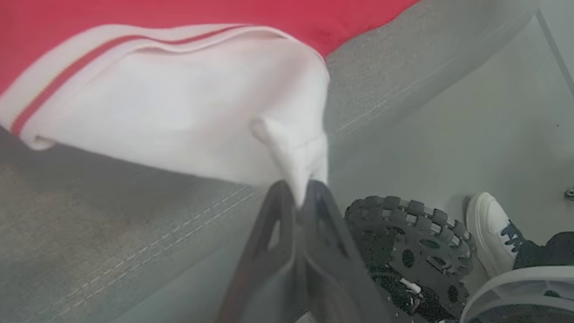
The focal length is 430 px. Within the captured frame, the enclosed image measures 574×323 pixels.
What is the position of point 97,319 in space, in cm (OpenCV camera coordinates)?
(-8.4, 7.0, 19.1)

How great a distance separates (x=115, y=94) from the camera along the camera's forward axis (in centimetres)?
13.5

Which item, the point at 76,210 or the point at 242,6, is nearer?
the point at 76,210

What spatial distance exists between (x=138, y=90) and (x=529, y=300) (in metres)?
0.27

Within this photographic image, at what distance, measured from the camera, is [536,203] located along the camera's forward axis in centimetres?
95.8

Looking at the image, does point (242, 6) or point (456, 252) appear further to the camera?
point (456, 252)

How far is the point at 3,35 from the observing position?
5.60 inches

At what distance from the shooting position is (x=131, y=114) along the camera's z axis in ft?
0.45

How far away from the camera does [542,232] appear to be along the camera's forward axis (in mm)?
949

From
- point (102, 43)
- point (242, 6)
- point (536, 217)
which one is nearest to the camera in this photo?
point (102, 43)

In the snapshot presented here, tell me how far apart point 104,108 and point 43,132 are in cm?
2.1

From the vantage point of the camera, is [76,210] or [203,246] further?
[203,246]

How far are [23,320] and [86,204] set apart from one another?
50 millimetres

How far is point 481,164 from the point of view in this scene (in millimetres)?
856

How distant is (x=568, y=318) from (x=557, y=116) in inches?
41.90

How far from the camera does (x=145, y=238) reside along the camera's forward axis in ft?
0.66

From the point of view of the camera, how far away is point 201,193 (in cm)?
21.6

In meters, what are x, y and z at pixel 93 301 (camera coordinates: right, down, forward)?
(-0.084, 0.061, 0.188)

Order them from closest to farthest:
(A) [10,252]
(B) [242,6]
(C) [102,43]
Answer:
(C) [102,43] → (A) [10,252] → (B) [242,6]

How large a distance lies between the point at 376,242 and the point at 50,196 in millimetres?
446

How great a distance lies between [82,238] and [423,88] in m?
0.28

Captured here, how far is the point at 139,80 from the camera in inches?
5.38

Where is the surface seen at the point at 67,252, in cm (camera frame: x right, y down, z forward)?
(-9.1, 3.8, 17.9)
